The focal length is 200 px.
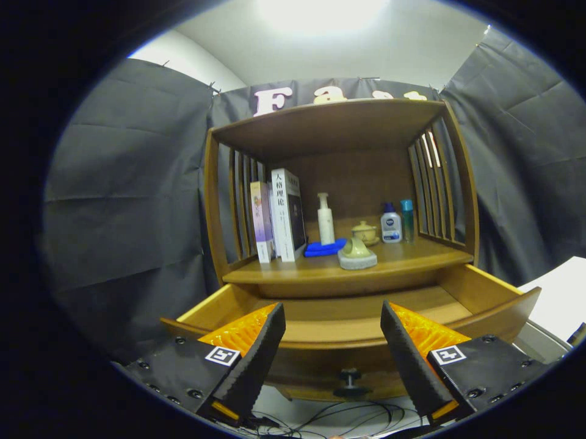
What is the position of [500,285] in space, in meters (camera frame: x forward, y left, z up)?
(0.155, -0.296, -0.111)

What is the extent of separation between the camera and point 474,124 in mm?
806

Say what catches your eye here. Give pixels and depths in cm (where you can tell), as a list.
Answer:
- drawer (493,317)
- knob (348,378)
- sponge (358,252): 36.1 cm

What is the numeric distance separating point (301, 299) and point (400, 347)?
1.460ft

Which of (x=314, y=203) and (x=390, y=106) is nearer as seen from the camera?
(x=390, y=106)

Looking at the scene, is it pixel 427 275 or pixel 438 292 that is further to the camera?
pixel 427 275

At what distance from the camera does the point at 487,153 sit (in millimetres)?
723

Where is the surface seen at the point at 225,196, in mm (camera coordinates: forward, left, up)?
(994, 354, 135)

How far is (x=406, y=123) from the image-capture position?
0.399 meters

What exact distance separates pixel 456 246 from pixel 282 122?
518 mm

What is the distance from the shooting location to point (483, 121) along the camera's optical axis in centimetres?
71.2

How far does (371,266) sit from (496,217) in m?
0.927

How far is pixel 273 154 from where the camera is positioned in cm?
64.1

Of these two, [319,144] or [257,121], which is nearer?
[257,121]

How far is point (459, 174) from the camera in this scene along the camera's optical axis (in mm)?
298

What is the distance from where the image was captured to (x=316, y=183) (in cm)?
69.7

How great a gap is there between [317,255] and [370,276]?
214 mm

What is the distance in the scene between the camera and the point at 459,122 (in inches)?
36.88
